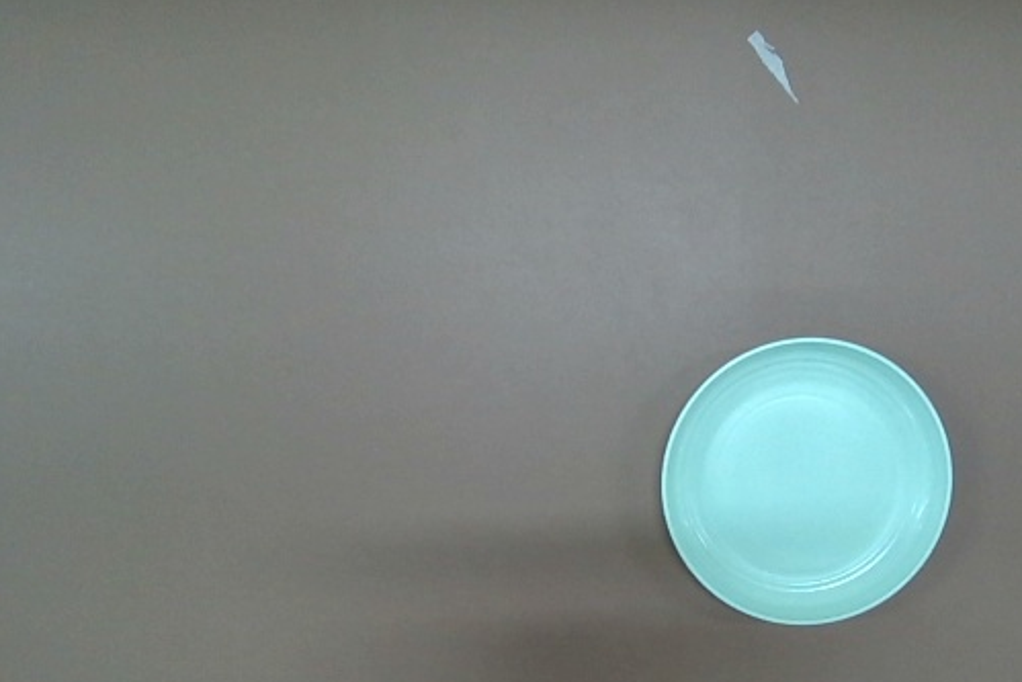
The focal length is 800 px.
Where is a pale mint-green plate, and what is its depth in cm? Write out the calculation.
Location: (810, 461)
Endpoints: (662, 481), (951, 481)
Apparent size = 951 - 662 = 289 px
Actual size ≈ 19.6 cm
Distance = focal length · actual size / apparent size = 800 · 19.6 / 289 = 54.3 cm
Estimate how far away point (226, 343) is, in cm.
55.3
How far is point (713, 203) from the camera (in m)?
0.541
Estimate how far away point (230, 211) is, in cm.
54.3
